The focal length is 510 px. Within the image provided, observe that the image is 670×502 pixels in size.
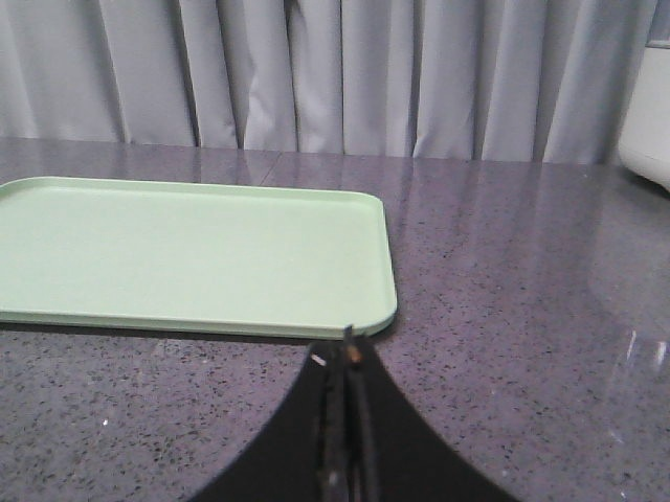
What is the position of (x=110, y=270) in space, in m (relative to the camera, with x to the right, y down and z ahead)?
(-0.159, 0.023, 0.372)

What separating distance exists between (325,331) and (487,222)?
0.873ft

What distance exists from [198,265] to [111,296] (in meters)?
0.067

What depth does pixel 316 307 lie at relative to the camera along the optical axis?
0.335 metres

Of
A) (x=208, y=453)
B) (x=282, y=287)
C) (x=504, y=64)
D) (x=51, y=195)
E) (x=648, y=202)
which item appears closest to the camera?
(x=208, y=453)

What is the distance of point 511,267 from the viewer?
0.409 meters

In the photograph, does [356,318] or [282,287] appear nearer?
[356,318]

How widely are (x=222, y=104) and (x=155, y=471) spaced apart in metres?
0.608

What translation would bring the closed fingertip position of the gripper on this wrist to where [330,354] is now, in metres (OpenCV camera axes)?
(-0.003, -0.008, -0.011)

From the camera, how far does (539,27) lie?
2.170 ft

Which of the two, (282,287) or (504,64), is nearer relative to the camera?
(282,287)

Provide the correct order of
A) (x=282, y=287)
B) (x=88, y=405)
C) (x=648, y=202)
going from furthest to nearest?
(x=648, y=202) → (x=282, y=287) → (x=88, y=405)

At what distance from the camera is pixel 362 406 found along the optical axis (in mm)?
84

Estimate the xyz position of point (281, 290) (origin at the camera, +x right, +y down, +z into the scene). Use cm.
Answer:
(-3.5, 3.5, 35.4)

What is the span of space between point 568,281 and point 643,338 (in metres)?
0.076

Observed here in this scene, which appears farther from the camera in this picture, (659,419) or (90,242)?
(90,242)

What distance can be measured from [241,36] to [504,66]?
14.07 inches

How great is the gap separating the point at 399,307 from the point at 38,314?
0.718ft

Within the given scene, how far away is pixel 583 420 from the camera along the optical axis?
25.0 cm

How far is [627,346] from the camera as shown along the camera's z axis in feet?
1.016

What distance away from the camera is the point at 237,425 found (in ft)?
0.781

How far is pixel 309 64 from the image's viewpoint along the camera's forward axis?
0.714m

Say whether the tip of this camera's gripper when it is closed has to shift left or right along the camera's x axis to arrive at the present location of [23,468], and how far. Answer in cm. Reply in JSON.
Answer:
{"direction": "left", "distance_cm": 12.9}

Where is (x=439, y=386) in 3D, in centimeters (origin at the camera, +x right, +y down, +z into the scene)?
(5.6, 7.7, 26.8)

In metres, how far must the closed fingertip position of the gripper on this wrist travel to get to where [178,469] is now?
0.134

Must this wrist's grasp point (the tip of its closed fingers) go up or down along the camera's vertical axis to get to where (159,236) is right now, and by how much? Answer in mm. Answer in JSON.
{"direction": "up", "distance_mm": 34}

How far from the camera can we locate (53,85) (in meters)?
0.743
